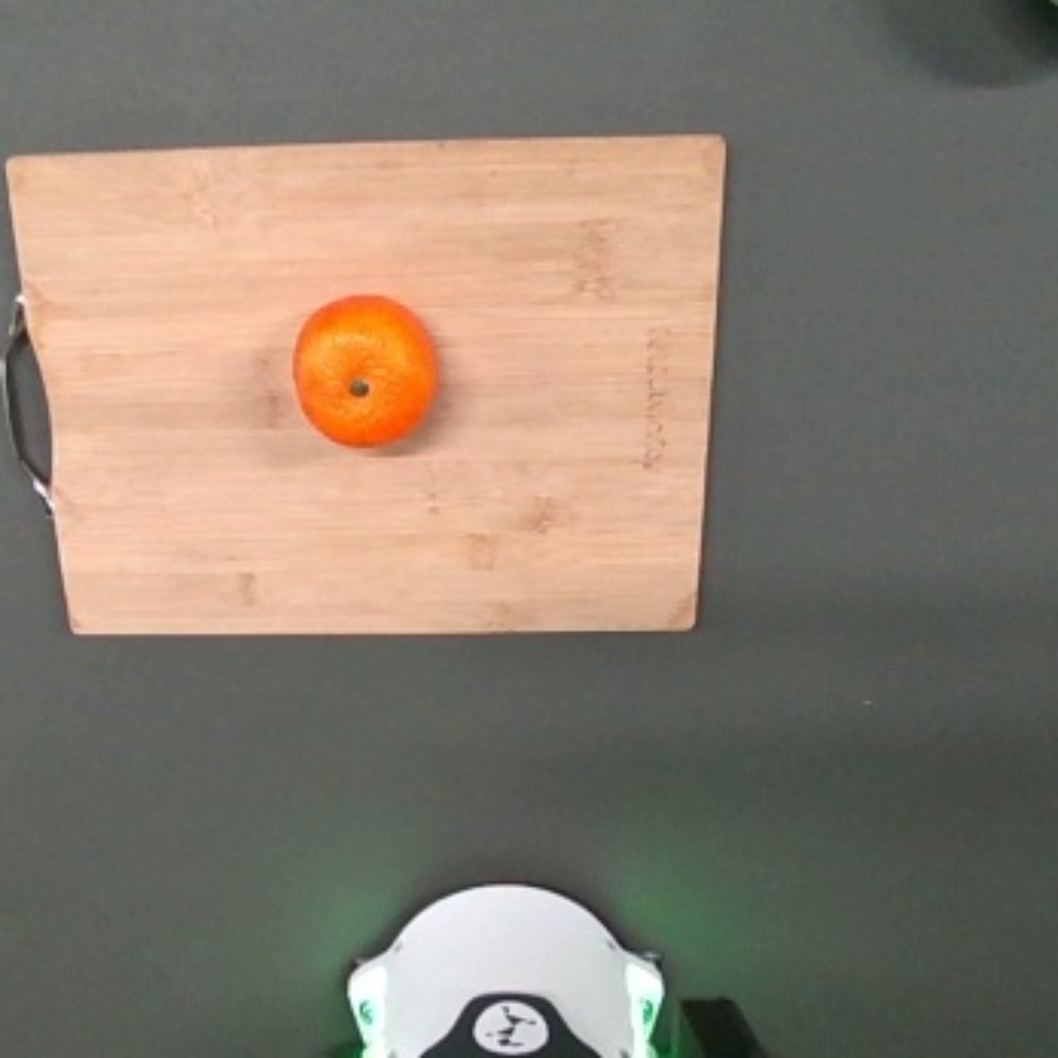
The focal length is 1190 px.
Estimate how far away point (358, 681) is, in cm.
63.8
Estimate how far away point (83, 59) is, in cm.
53.5
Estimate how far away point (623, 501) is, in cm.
59.0
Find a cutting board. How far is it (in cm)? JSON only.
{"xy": [538, 504], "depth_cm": 59.2}
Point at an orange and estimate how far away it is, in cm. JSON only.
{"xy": [361, 361], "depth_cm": 51.7}
